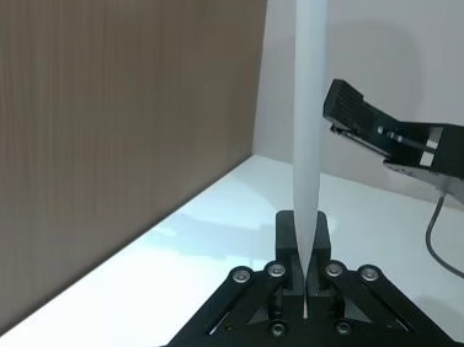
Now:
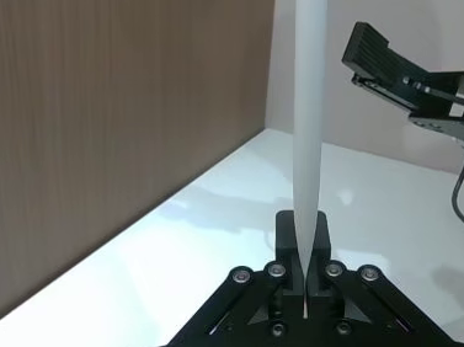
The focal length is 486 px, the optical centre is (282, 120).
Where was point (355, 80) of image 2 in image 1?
[333, 129]
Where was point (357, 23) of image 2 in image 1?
[334, 80]
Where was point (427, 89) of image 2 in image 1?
[400, 138]
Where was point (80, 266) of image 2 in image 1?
[67, 291]
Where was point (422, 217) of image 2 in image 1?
[404, 246]
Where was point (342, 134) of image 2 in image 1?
[329, 162]
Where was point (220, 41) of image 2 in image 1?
[211, 71]
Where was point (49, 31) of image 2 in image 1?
[47, 65]
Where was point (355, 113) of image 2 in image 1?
[341, 142]
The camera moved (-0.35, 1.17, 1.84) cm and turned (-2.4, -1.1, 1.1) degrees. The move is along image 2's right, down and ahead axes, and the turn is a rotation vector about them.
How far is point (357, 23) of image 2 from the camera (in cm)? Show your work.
Match in image 1: (334, 80)
Lens distortion: small
With the camera's turn undone = (334, 80) rotated by (2.4, 1.1, -1.1) degrees = (343, 58)
Parallax in y = 58 - 23 = 35 px
Pixels from centre = 58 - 120 = -62 px
Depth = (focal length × move down - pixels from centre × move ahead) / parallax = (486 × 1.17 - (-62) × 1.84) / 35 = (568.62 - (-114.08)) / 35 = 682.7 / 35 = 19.5 cm
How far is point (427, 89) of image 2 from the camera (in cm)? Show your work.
Match in image 1: (400, 138)
Lens distortion: small
With the camera's turn undone = (400, 138) rotated by (2.4, 1.1, -1.1) degrees = (410, 115)
Parallax in y = 115 - 89 = 26 px
Pixels from centre = 115 - 120 = -5 px
Depth = (focal length × move down - pixels from centre × move ahead) / parallax = (486 × 1.17 - (-5) × 1.84) / 26 = (568.62 - (-9.2)) / 26 = 577.82 / 26 = 22.2 cm
